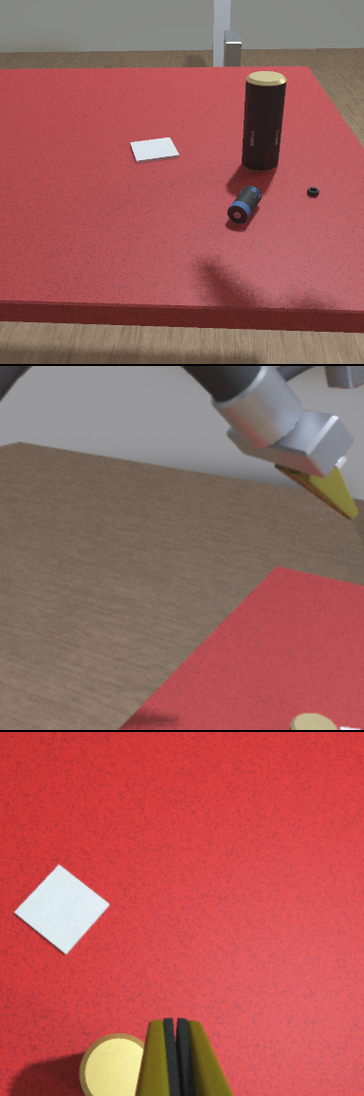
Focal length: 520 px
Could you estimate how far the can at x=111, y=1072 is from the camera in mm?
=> around 346 millimetres
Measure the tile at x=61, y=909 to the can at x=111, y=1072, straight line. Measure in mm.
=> around 210 millimetres
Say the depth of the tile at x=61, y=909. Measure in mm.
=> around 509 millimetres
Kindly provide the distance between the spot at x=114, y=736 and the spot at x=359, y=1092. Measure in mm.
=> around 451 millimetres
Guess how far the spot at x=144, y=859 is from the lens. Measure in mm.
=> around 545 millimetres
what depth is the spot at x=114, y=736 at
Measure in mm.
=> around 586 millimetres
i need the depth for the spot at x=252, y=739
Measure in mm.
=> around 612 millimetres
